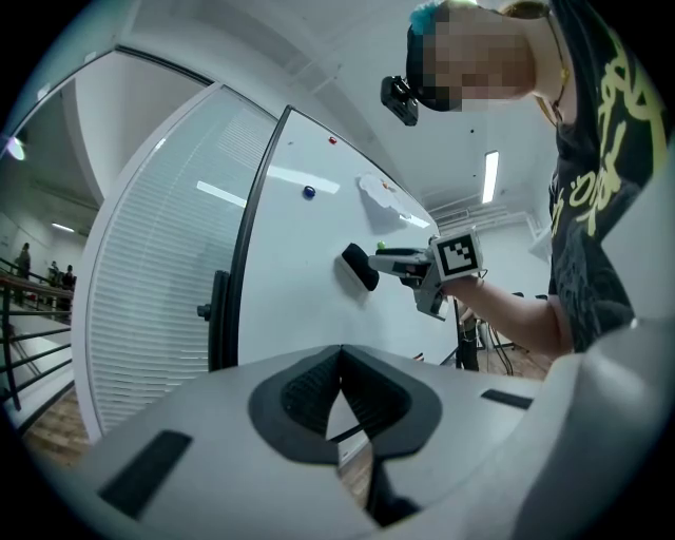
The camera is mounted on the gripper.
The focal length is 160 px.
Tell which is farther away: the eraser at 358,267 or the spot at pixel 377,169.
The spot at pixel 377,169, by depth.
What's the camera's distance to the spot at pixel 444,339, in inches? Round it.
Close to 26in.
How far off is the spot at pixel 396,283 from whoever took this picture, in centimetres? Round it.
Depth: 48cm.
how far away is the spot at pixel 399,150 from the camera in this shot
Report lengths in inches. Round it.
About 100in from the camera.
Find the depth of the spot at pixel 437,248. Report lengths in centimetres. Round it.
I'd estimate 22cm.
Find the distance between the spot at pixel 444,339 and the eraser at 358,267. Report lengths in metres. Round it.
Straight line: 0.66m.
